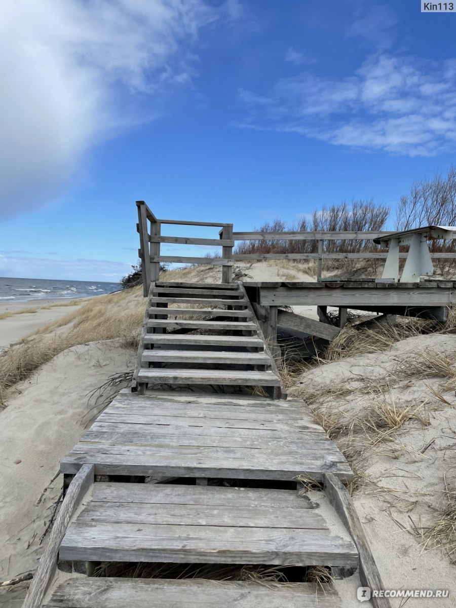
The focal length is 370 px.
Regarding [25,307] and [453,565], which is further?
[25,307]

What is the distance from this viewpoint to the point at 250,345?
14.9ft

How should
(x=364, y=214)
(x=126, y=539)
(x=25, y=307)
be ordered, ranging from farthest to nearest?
(x=25, y=307) > (x=364, y=214) > (x=126, y=539)

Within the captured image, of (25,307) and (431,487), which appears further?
(25,307)

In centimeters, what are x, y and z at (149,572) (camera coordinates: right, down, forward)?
(-41, 141, 192)

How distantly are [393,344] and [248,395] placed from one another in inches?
98.1

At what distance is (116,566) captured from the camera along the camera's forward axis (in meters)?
1.93

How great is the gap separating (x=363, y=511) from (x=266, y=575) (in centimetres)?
74

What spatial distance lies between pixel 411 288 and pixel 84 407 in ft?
16.5

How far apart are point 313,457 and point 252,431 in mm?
550

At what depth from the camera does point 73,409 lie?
476cm

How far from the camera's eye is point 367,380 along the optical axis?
4074 millimetres

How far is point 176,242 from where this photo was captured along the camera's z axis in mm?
6820

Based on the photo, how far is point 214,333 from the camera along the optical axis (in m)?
6.85

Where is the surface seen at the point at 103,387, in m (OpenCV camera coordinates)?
(-1.78, 1.19, 5.20)

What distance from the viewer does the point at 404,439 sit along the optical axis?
111 inches

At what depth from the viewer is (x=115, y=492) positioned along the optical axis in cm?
215

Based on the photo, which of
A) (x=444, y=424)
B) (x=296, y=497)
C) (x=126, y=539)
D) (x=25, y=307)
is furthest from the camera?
(x=25, y=307)

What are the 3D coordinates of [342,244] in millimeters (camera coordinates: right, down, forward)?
(5003, -2595, 15930)

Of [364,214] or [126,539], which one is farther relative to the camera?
[364,214]

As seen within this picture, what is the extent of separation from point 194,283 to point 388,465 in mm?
4458

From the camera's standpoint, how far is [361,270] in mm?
13781

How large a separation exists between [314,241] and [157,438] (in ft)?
51.5
